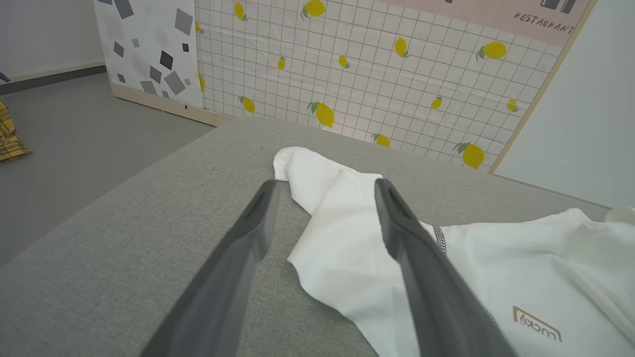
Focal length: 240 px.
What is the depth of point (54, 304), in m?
0.167
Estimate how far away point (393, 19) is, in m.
0.767
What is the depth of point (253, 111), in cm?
105.2
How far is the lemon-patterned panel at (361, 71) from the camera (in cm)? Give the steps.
True span ≈ 123.7 cm
Endpoints: (198, 37), (528, 106)
Apparent span = sqrt((528 - 198)^2 + (106 - 37)^2) = 337 px
Depth = focal length * true span / apparent span = 240 * 123.7 / 337 = 88.1 cm
